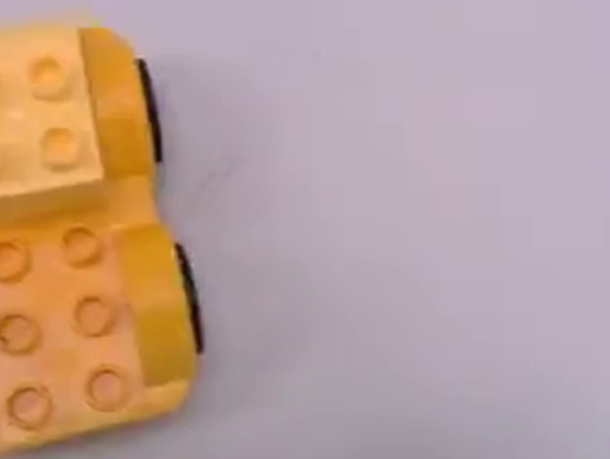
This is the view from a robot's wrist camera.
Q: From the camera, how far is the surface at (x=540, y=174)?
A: roughly 222 millimeters
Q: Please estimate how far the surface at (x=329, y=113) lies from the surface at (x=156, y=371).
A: roughly 88 millimeters
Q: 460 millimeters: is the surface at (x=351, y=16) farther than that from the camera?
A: no
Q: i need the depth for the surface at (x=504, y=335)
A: roughly 208 millimeters
